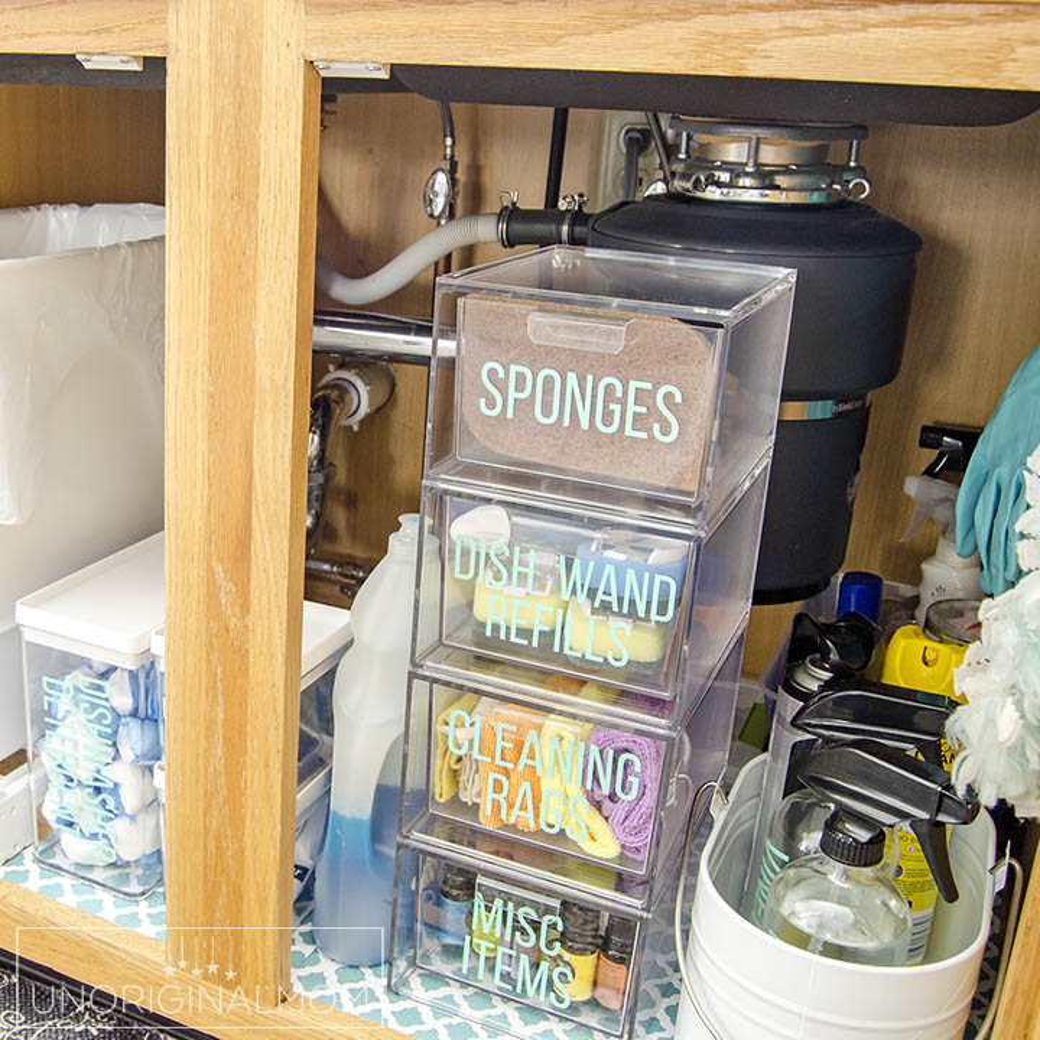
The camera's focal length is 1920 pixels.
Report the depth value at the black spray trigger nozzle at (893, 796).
The depth is 99.0cm.
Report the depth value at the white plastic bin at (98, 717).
The depth is 120.3cm.
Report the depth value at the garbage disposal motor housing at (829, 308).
The depth is 108.6cm.
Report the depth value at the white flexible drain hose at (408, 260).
The depth is 132.9cm.
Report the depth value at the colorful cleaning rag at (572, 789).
The depth is 105.6cm.
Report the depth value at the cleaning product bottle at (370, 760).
The depth is 113.8cm.
